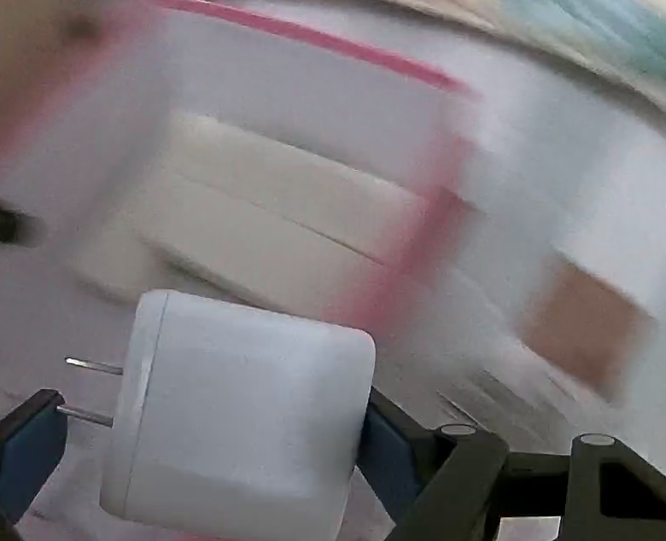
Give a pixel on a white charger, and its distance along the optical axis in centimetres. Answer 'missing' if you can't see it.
236,417, 12cm
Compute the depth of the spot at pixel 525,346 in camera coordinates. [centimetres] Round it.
34cm
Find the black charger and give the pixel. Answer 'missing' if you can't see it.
missing
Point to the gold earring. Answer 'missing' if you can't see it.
missing
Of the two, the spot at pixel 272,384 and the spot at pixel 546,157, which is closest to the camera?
The spot at pixel 272,384
